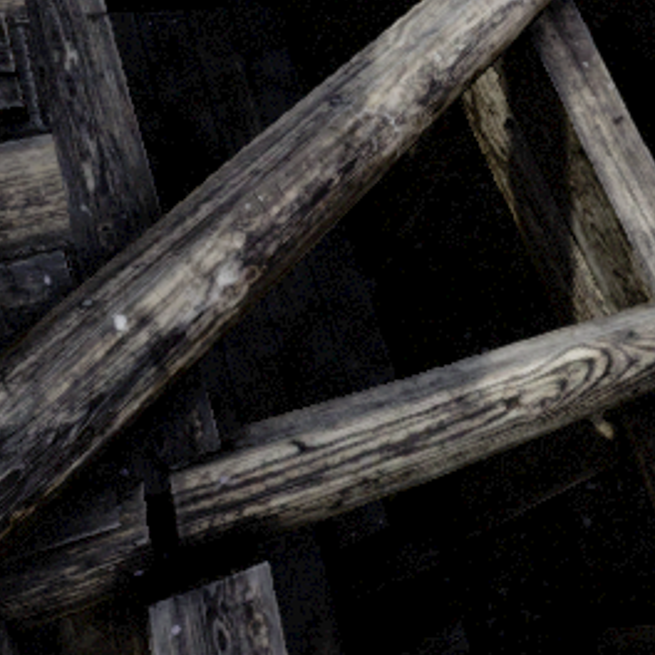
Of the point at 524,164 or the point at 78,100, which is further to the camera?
the point at 524,164

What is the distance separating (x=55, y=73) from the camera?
3.29 m

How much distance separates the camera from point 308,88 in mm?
9961

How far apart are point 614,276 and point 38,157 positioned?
8.67 feet

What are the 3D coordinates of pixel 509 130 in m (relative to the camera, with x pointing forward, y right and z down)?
(4.32, 1.04, -1.13)

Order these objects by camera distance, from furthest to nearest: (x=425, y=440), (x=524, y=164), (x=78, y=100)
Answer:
1. (x=524, y=164)
2. (x=78, y=100)
3. (x=425, y=440)

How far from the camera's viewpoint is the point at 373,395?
10.1 feet

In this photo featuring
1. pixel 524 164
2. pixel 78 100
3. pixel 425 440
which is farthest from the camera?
pixel 524 164

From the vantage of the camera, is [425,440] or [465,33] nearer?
[425,440]

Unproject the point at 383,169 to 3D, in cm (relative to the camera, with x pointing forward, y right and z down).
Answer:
(325, 24, -67)

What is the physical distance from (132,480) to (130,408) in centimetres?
34

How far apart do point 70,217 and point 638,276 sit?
251 cm

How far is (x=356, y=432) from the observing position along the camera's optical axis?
293cm

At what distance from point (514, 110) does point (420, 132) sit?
1.18 metres

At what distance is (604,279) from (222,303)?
7.03ft

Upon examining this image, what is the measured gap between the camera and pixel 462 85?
3470 mm

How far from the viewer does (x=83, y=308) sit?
102 inches

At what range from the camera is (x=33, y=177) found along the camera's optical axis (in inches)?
122

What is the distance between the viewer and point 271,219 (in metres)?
2.82

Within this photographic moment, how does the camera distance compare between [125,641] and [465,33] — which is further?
[465,33]

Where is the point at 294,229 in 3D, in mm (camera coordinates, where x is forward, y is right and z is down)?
(2879, -104, -366)

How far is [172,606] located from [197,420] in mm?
574

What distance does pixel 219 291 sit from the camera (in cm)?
272
